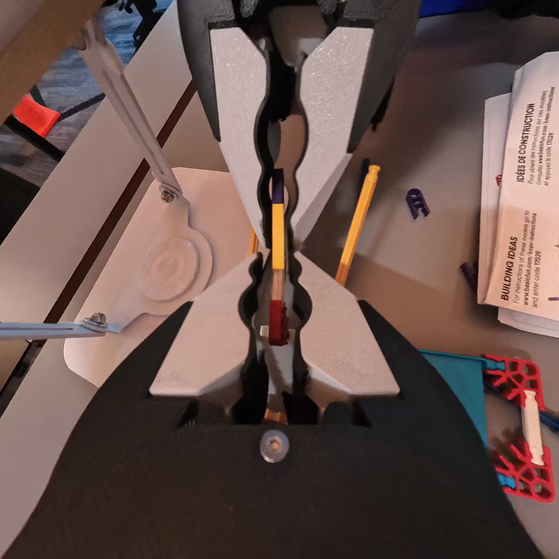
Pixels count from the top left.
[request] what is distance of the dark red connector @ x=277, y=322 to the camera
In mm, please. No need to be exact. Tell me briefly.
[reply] Maybe 125mm.
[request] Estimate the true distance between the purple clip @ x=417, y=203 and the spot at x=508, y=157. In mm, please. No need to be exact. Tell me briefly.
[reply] Roughly 57mm.
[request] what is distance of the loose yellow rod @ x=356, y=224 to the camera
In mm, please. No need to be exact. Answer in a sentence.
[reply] Its depth is about 140mm.
